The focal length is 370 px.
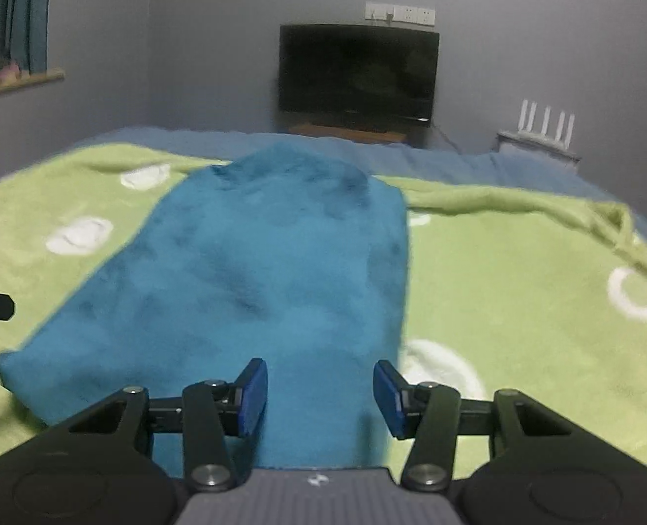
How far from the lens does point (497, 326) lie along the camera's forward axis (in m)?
0.34

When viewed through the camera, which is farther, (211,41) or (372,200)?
(211,41)

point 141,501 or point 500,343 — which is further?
point 500,343

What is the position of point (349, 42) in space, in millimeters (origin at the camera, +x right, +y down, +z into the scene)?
(148, -1232, 1766)

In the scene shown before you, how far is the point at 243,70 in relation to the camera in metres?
2.19

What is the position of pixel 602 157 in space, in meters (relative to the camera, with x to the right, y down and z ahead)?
(1.595, -0.632, 1.576)

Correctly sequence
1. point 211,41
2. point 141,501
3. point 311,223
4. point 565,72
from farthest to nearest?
1. point 211,41
2. point 565,72
3. point 311,223
4. point 141,501

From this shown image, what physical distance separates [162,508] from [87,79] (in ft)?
8.79

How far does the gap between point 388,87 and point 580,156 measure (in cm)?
116.4

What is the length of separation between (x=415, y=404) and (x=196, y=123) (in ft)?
9.10

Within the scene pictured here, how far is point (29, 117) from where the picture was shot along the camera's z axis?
1.51 meters

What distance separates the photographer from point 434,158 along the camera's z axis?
86.6 cm

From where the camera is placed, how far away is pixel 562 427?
0.215ft

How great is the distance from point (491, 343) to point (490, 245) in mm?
182

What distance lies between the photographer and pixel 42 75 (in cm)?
147.2

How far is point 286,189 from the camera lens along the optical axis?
1.218 ft

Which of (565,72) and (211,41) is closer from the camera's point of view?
(565,72)

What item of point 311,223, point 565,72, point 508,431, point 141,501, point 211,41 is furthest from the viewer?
point 211,41

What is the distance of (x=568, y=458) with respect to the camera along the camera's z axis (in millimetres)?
50

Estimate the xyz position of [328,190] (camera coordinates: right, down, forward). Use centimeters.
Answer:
(0.5, -7.5, 37.4)

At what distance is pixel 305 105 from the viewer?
201.6cm

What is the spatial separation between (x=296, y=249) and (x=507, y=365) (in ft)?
0.71

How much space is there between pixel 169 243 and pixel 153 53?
2.81 metres
